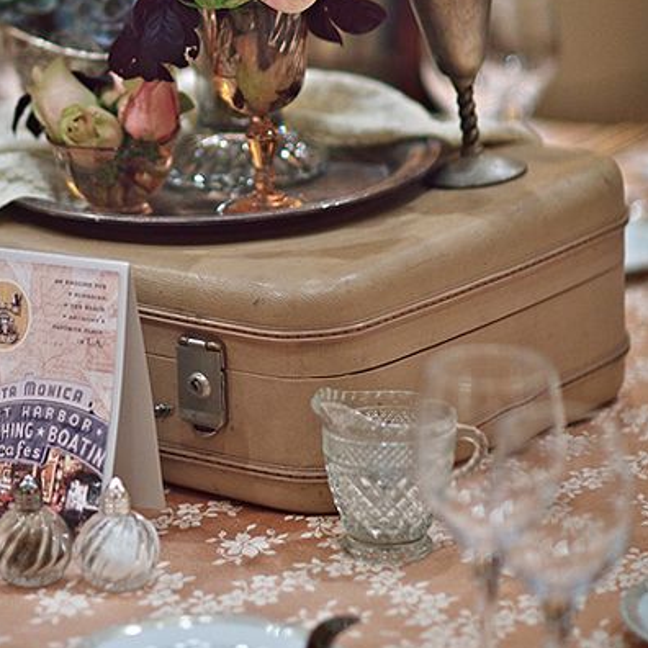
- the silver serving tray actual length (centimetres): 30
